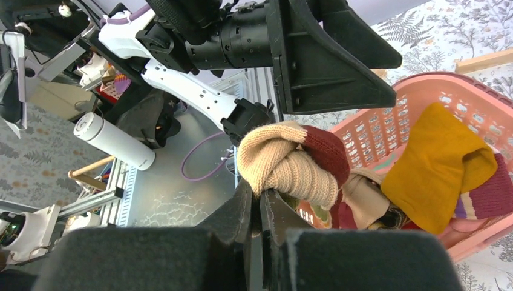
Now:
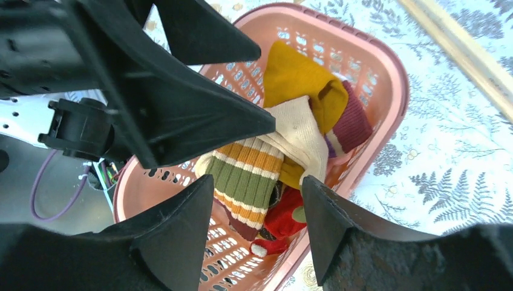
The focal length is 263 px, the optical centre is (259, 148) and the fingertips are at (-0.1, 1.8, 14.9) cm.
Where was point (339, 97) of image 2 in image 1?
[486, 166]
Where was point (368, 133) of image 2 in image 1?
[510, 208]
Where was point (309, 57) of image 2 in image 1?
[464, 123]
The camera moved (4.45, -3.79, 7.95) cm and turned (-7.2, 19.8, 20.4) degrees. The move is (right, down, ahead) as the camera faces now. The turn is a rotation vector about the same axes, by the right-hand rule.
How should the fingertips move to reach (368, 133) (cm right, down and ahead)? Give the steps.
In image 1: (510, 208)
Lens distortion: small
Corrected for the turn = (510, 208) rotated by (7.2, -19.8, -20.4) degrees = (375, 108)
Parallax in y = 108 - 133 = -25 px
Pixels from centre = 108 - 148 = -40 px
Depth = (focal length * move down - pixels from centre * move ahead) / parallax = (263 * (-3.79) - (-40) * 7.95) / (-25) = (-996.77 - (-318)) / (-25) = -678.77 / (-25) = 27.2 cm
Right of the camera = (x - centre x) * depth / focal length = (368 - 259) * 27.2 / 263 = 11.3 cm
Down from the camera = (y - centre y) * depth / focal length = (133 - 148) * 27.2 / 263 = -1.6 cm
Offset = (right, down, depth) - fingertips = (11.3, -1.6, 27.2) - (-0.1, 1.8, 14.9) = (11.4, -3.4, 12.3) cm
Between the fingers? no
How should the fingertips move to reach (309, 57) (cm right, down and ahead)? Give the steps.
In image 1: (464, 123)
Lens distortion: small, but the shift is too small to rely on once the turn is undone
Estimated depth ≈ 30.7 cm
Right of the camera = (x - centre x) * depth / focal length = (309 - 259) * 30.7 / 263 = 5.8 cm
Down from the camera = (y - centre y) * depth / focal length = (57 - 148) * 30.7 / 263 = -10.6 cm
Offset = (right, down, depth) - fingertips = (5.8, -10.6, 30.7) - (-0.1, 1.8, 14.9) = (5.9, -12.4, 15.8) cm
Between the fingers? no
